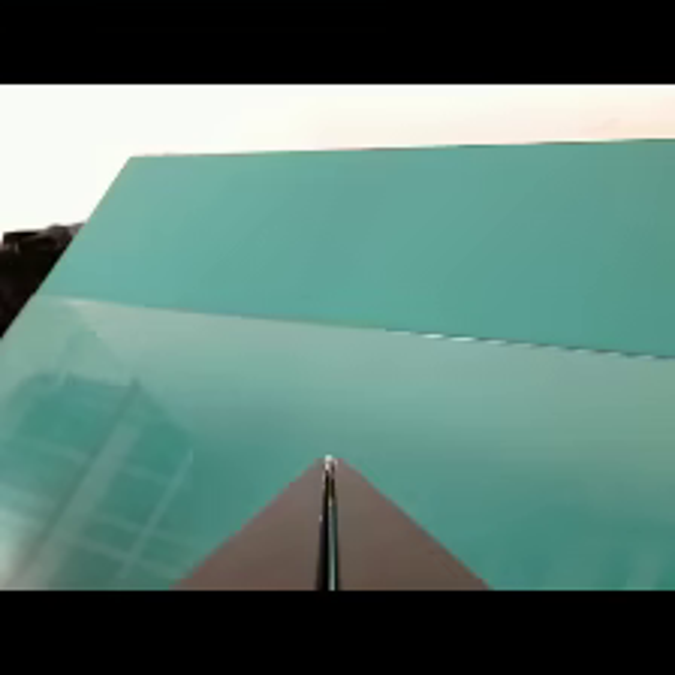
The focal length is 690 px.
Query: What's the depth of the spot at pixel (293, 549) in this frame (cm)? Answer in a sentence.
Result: The camera sees the spot at pixel (293, 549) at a depth of 11.7 cm.
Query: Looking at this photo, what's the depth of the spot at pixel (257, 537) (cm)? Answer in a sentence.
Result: The distance from the camera to the spot at pixel (257, 537) is 12.2 cm.
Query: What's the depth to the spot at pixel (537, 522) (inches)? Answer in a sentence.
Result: The depth of the spot at pixel (537, 522) is 23.2 in.
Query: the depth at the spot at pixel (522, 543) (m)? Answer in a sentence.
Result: The distance from the camera to the spot at pixel (522, 543) is 0.585 m.
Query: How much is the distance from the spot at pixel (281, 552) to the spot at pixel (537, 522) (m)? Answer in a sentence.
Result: The distance separating the spot at pixel (281, 552) and the spot at pixel (537, 522) is roughly 0.528 m.
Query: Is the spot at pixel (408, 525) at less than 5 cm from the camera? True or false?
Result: False.
